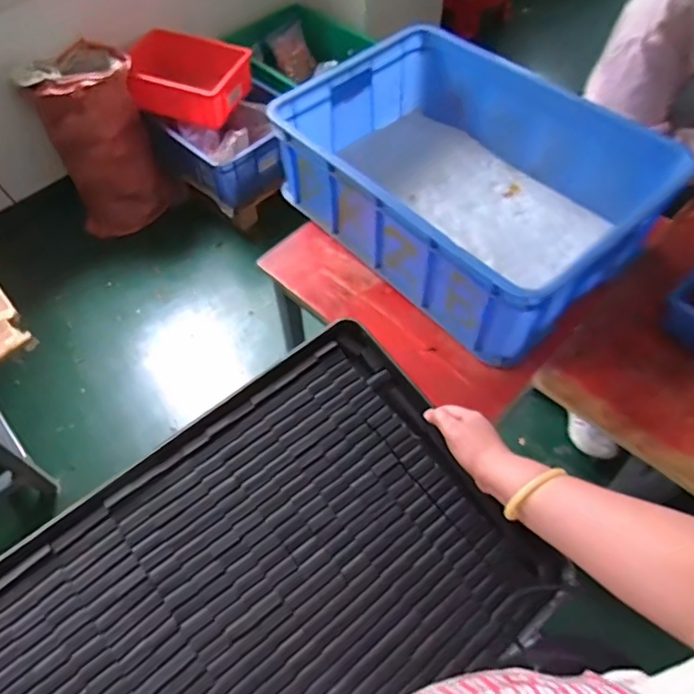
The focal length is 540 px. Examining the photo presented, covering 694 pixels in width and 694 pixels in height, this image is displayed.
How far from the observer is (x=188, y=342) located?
1.78 meters

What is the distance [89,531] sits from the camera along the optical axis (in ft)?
1.80

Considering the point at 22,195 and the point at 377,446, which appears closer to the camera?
the point at 377,446

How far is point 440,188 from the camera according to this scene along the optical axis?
109.2cm

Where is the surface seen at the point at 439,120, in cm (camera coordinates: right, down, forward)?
(19.4, -48.1, 115.0)

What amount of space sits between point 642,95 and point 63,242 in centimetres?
174.5

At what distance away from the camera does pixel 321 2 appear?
223.8 centimetres

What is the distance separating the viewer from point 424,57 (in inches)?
42.64

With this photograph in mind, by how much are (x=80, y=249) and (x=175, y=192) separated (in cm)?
40.2

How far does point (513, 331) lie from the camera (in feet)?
2.72

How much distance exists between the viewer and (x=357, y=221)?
0.95 meters

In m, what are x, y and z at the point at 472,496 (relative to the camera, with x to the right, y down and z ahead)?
(0.143, 0.171, 0.638)

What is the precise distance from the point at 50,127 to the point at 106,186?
0.25 metres

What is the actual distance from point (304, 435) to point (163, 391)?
1.25 metres

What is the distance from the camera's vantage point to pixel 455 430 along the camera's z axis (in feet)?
1.96

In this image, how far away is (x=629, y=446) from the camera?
2.719 feet

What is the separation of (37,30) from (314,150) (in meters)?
1.35

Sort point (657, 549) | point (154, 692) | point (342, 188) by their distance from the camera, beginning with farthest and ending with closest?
point (342, 188)
point (154, 692)
point (657, 549)

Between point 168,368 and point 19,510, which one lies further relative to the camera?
point 168,368

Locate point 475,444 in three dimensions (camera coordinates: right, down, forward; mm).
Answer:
(134, 101, 583)

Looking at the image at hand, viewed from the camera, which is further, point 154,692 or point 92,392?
point 92,392

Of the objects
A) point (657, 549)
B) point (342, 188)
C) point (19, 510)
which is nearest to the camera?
point (657, 549)

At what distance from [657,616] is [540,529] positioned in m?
0.11
